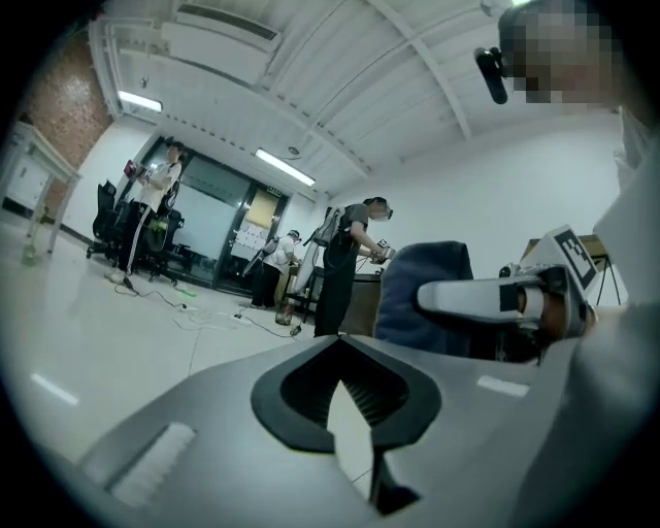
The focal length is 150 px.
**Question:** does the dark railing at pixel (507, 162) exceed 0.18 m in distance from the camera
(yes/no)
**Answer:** This image doesn't seem to have a dark railing in it.

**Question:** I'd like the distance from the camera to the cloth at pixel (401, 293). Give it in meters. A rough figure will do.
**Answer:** 0.12 m.

